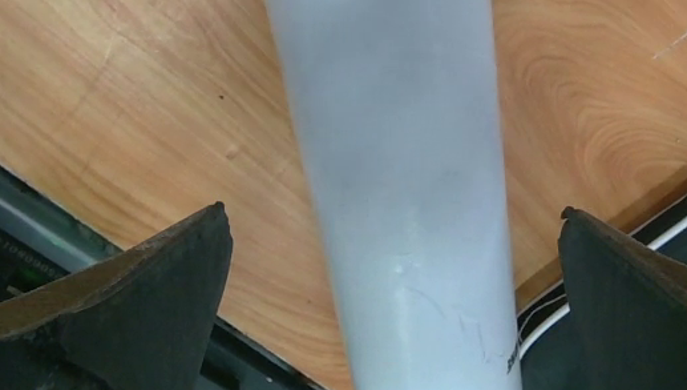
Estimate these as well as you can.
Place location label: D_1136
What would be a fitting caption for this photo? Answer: A gripper's dark fingers sit on either side of a pale cylinder above a wooden surface.
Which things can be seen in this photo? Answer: A pale cylindrical object, a wooden surface, two dark gripper fingers, a white cable and some dark equipment are in view.
farther from camera: the spot at pixel column 472, row 99 than the spot at pixel column 262, row 232? Answer: No
I'd like the distance from the camera to the long plastic tube at column 383, row 163. (in metres) Number only. Answer: 0.157
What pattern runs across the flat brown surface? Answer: Wood grain
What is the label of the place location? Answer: D_1136
